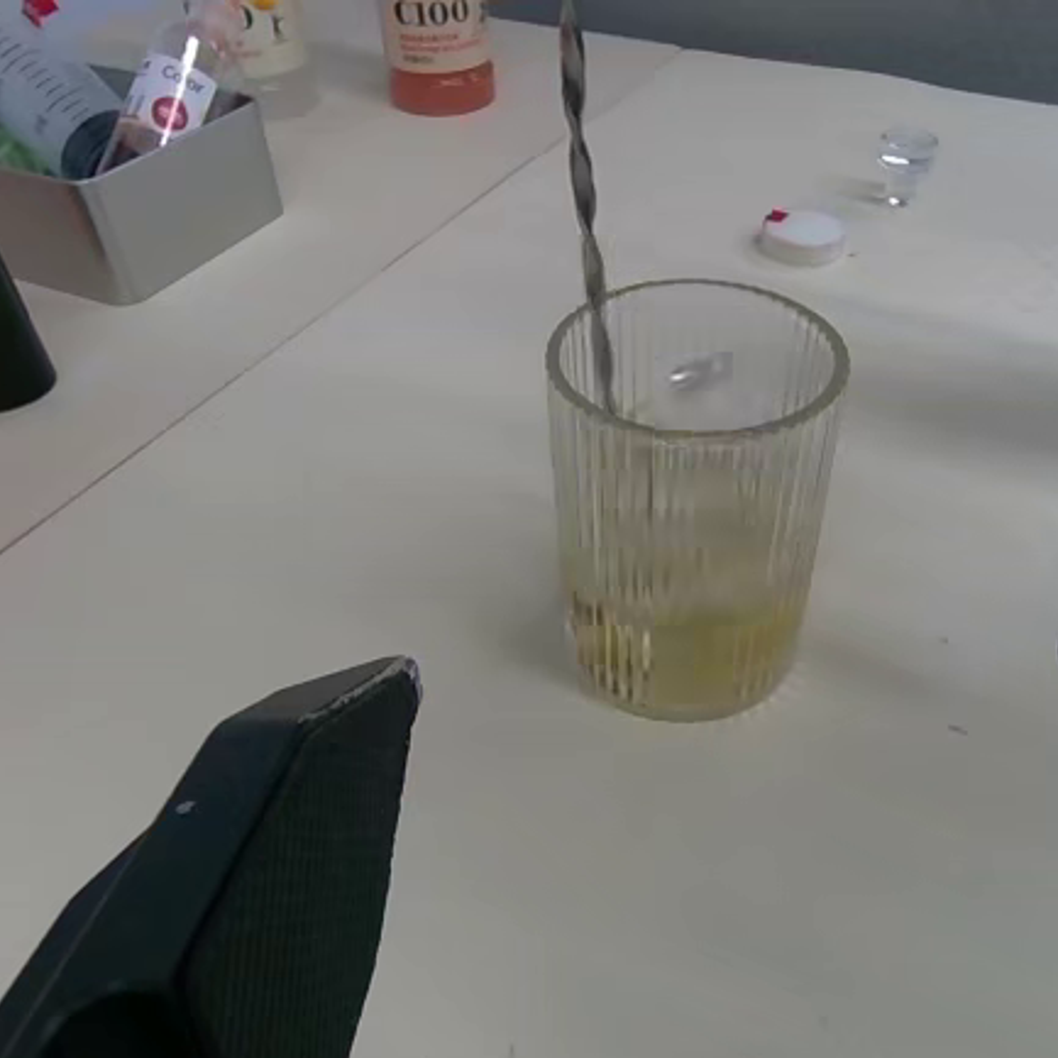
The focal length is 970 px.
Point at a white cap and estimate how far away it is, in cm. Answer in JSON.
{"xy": [802, 235], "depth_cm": 44.5}
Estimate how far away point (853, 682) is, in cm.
26.5
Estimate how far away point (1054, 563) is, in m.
0.300
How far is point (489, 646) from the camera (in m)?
0.274
